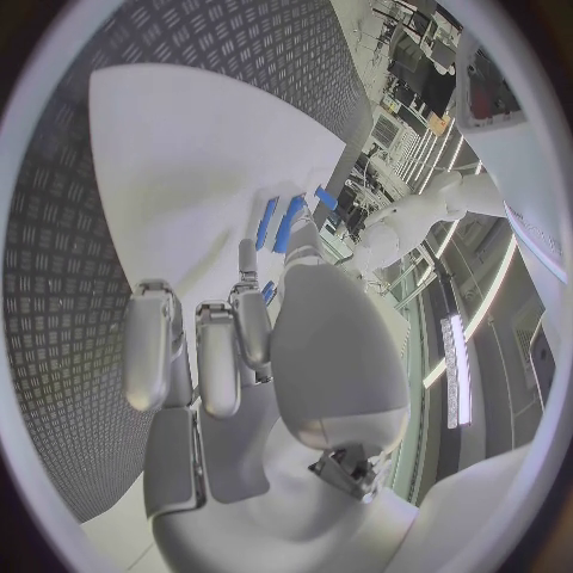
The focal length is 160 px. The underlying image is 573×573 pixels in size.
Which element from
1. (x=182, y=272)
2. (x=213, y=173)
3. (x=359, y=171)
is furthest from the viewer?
(x=359, y=171)

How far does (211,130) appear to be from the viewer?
0.211 feet

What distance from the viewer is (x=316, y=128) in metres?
0.147

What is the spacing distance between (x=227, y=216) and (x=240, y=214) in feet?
0.049

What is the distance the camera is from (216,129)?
66 mm

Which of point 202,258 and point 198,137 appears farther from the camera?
point 202,258

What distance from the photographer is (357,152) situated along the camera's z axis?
44.6cm

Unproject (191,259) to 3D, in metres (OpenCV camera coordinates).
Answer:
(-0.066, -0.015, 0.106)

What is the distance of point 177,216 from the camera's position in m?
0.077

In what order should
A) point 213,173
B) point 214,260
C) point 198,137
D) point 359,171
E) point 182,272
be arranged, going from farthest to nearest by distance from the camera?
1. point 359,171
2. point 214,260
3. point 182,272
4. point 213,173
5. point 198,137

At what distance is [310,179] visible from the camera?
0.717ft

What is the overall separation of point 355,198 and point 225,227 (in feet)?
6.080

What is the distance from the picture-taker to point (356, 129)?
0.935ft

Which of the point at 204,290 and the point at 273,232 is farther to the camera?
the point at 273,232

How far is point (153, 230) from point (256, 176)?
0.082 m

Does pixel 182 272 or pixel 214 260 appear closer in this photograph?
pixel 182 272

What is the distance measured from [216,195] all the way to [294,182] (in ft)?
0.373

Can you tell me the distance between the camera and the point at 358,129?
0.993 ft

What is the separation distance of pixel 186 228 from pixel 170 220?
0.046 feet

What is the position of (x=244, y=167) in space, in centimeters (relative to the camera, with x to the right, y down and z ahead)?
(-2.6, -6.7, 10.0)

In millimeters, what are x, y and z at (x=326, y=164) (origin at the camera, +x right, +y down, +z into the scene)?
(78, -168, 239)

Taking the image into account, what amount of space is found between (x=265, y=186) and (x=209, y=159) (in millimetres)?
68

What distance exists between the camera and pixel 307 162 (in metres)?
0.176
